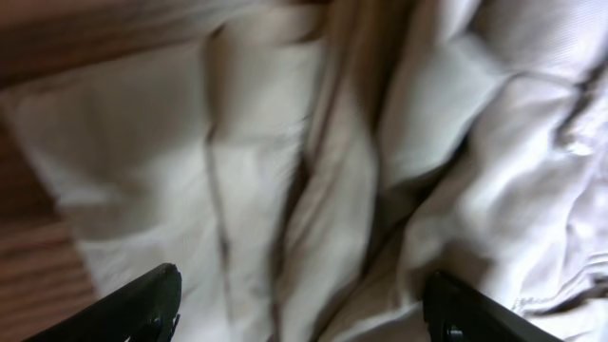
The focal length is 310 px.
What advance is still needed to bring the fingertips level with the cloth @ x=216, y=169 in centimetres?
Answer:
3.3
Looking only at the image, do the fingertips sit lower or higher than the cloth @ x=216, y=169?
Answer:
lower
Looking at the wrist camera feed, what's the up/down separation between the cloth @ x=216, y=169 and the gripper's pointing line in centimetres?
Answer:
up: 2.2
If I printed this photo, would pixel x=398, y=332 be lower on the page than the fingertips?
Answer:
yes
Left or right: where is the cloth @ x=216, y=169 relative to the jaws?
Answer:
left
